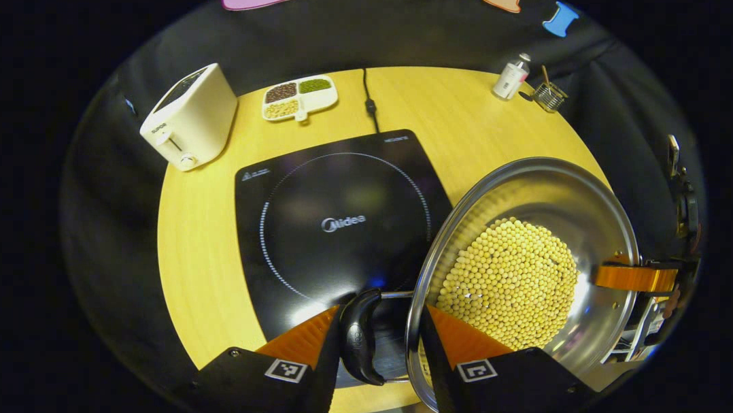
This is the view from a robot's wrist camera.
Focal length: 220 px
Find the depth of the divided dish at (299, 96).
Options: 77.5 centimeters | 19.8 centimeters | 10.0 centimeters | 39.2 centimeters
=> 39.2 centimeters
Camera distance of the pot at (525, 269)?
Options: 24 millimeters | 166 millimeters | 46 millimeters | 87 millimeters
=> 166 millimeters
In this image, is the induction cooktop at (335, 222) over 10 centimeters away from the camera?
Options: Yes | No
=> Yes
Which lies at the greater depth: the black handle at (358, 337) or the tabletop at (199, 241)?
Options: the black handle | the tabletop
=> the tabletop
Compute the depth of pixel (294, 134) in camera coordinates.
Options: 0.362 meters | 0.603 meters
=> 0.362 meters
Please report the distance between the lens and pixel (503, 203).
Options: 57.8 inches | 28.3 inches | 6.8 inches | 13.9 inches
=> 6.8 inches
